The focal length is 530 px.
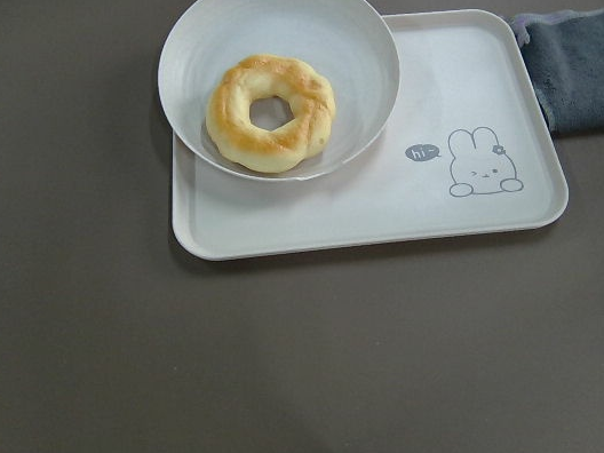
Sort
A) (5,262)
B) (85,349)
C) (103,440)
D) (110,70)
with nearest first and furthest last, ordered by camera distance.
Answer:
(103,440), (85,349), (5,262), (110,70)

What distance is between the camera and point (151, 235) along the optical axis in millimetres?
409

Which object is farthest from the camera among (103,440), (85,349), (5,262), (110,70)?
(110,70)

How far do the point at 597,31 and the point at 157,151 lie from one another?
40.9cm

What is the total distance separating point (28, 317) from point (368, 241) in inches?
9.92

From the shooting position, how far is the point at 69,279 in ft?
1.301

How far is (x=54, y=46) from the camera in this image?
484mm

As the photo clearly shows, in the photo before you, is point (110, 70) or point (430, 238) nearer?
point (430, 238)

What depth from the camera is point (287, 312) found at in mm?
384

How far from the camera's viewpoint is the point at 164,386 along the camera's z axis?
366mm

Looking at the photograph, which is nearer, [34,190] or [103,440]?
[103,440]

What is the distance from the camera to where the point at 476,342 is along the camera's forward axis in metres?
0.373

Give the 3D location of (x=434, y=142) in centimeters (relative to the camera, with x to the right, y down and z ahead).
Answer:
(11.0, -7.0, 43.6)

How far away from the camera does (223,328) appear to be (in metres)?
0.380

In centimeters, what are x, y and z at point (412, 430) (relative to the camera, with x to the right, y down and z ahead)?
(7.3, 13.4, 35.2)

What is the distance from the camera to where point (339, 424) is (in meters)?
0.354

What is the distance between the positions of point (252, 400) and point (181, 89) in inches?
10.06

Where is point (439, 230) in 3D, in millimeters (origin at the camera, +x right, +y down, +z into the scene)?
(106, 3, 404)

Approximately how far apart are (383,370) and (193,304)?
14.2cm

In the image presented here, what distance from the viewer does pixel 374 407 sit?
0.357 meters

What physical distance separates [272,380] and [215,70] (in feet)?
0.864

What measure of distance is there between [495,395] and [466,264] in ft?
0.306

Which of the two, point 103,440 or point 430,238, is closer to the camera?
point 103,440
